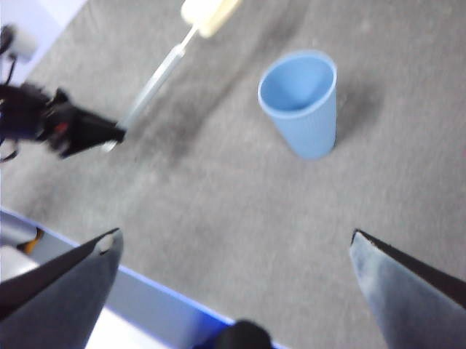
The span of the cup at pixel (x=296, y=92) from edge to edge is 8 centimeters.
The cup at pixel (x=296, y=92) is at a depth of 40 centimeters.
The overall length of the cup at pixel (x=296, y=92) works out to 12 centimeters.
